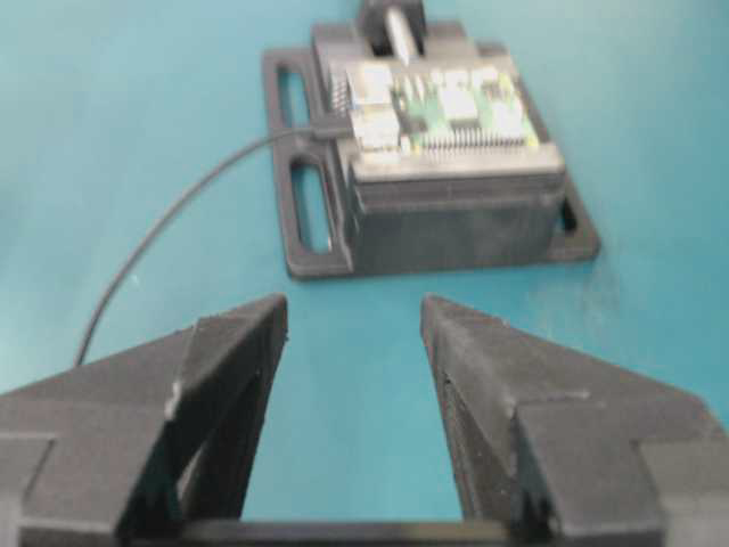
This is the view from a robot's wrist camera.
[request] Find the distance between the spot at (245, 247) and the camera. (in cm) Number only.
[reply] 38.5
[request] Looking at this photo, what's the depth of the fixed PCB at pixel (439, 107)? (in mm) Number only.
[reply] 377
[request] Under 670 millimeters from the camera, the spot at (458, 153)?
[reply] Yes
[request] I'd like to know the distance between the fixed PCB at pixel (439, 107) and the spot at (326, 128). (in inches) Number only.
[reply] 2.6
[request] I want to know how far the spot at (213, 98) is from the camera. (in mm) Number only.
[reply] 468
